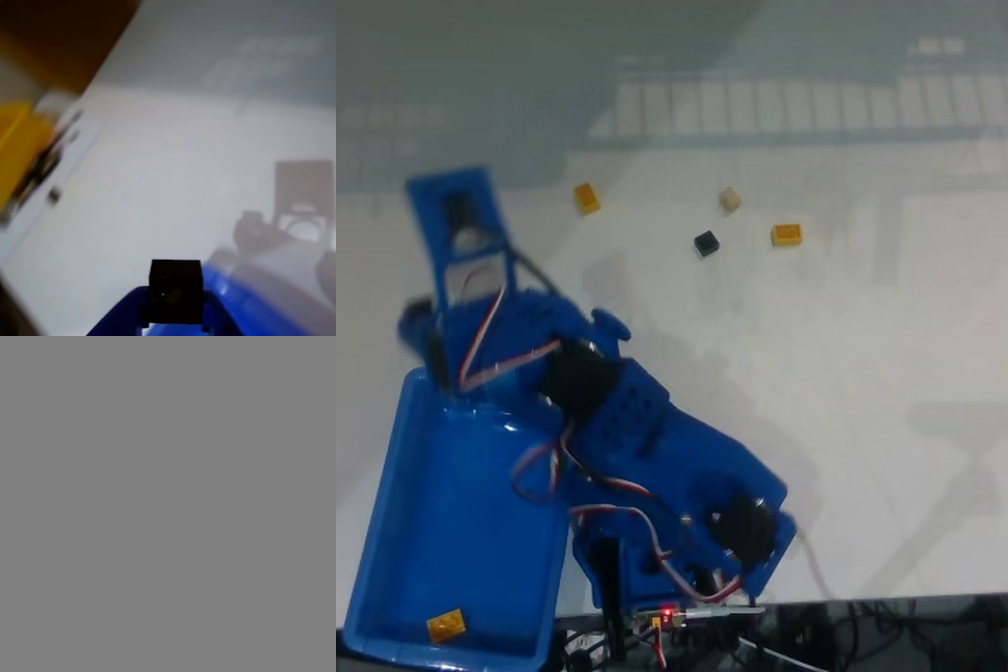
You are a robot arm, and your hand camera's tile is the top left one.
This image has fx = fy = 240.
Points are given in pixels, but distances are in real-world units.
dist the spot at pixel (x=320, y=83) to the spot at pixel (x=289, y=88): 1 inch.
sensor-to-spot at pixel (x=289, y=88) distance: 10 inches.
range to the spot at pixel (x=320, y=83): 9 inches.
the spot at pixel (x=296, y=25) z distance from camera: 10 inches.
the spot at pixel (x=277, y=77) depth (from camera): 10 inches.
